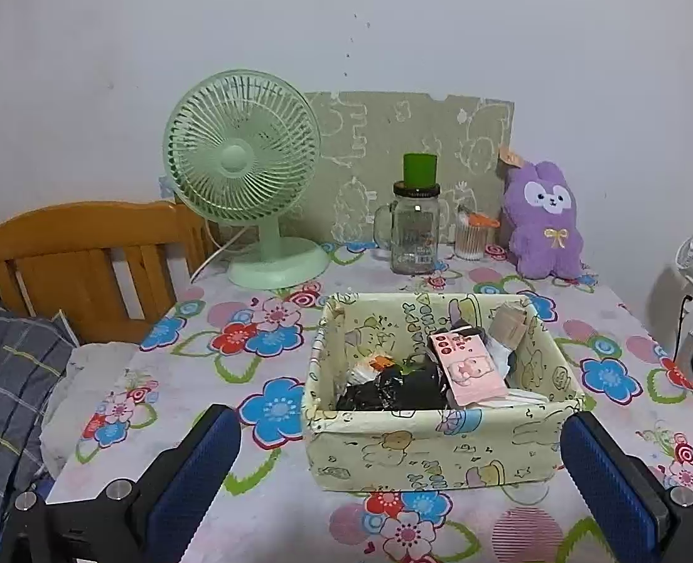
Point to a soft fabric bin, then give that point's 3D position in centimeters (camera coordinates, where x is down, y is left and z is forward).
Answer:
(432, 450), at (11.4, -5.6, 23.9)

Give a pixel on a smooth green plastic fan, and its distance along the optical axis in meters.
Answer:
(244, 174), 0.465 meters

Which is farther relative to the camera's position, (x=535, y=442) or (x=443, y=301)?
(x=443, y=301)

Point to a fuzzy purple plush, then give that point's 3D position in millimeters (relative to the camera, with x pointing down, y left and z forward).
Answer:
(545, 224), at (-97, -323, 567)

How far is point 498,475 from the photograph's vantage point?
253 mm

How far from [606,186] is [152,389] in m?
0.848

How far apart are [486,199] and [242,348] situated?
1.670 feet

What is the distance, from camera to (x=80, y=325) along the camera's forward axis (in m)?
0.859

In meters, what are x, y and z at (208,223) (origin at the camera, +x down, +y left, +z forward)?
(-0.111, 0.266, 0.700)

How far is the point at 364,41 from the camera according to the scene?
1.882ft

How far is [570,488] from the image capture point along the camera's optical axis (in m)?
0.250

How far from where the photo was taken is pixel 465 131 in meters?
0.632

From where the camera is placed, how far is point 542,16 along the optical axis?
20.05 inches

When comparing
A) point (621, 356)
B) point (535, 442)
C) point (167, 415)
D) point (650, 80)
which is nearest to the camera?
point (535, 442)

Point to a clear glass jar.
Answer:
[415, 236]

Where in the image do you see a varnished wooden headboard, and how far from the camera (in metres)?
[81,255], 0.765 metres

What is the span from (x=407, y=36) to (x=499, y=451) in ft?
2.075

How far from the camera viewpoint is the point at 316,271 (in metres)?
0.624

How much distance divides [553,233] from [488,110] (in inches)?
9.85

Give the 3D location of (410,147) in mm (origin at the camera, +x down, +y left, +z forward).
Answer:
(-240, -109, 656)

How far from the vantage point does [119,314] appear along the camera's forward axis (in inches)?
33.11

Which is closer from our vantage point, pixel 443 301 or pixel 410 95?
pixel 443 301

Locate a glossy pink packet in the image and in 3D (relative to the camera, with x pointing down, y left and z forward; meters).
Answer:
(467,371), at (0.070, -0.092, 0.281)
